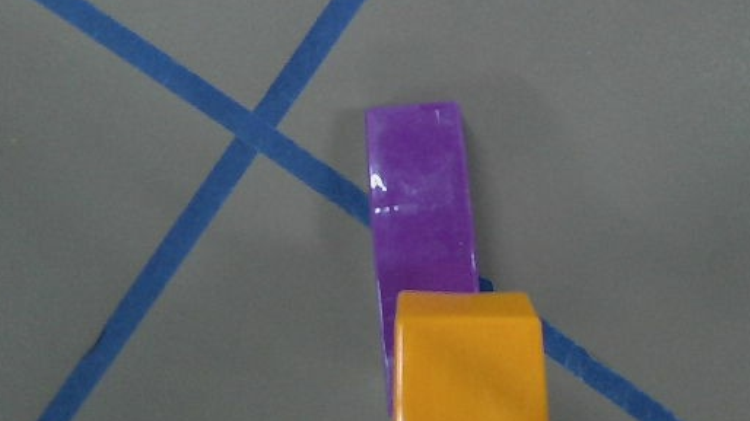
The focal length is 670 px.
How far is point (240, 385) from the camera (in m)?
0.24
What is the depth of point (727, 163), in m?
0.23
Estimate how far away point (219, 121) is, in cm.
23.5
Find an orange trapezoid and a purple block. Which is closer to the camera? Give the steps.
Orange trapezoid: pixel (469, 383), depth ≈ 14.2 cm
Purple block: pixel (420, 201), depth ≈ 20.6 cm
Comparison: 14.2 < 20.6
Answer: orange trapezoid
